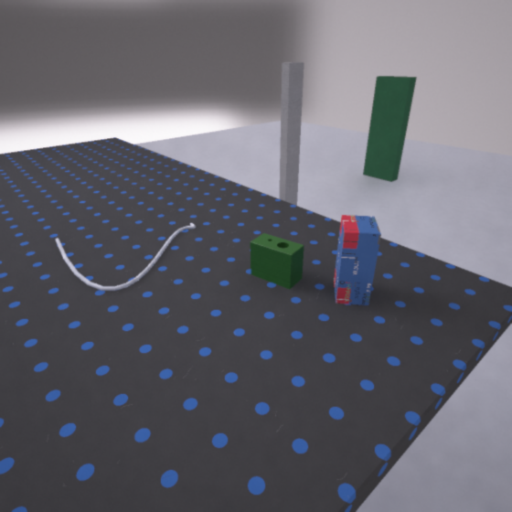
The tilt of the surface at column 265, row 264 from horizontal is 90°.
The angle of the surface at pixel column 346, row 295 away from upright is 0°.
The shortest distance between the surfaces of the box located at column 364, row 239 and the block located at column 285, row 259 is 4.1 cm.
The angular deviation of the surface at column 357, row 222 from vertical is 90°.
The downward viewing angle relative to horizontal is 30°.
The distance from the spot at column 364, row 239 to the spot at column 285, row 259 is 9.7 cm.
